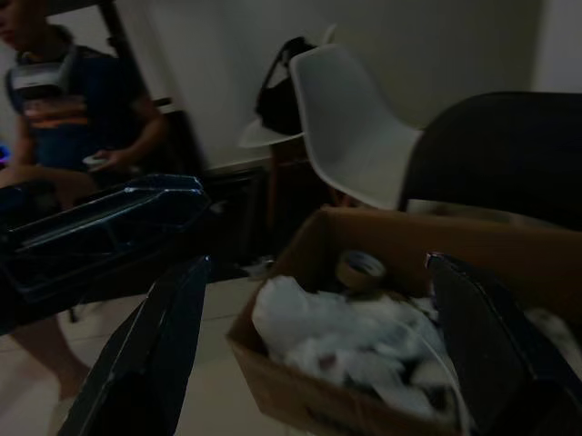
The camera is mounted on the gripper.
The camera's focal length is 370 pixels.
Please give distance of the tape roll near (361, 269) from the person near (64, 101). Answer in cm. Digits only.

105.3

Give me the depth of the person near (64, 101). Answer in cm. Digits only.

112.7

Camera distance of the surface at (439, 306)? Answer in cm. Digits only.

10.5

